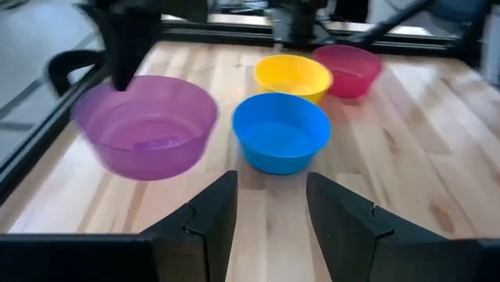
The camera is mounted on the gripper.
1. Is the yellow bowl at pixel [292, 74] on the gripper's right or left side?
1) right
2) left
1
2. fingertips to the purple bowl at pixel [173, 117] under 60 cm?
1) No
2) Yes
2
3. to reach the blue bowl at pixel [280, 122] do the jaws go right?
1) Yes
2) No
1
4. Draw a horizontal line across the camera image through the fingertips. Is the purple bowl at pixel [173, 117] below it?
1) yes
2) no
2
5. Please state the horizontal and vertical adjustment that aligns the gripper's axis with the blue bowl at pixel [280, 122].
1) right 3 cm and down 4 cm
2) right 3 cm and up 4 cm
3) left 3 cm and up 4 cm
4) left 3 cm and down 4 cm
1
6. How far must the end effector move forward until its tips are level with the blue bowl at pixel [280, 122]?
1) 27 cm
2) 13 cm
1
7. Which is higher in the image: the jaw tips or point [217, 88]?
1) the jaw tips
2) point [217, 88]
2
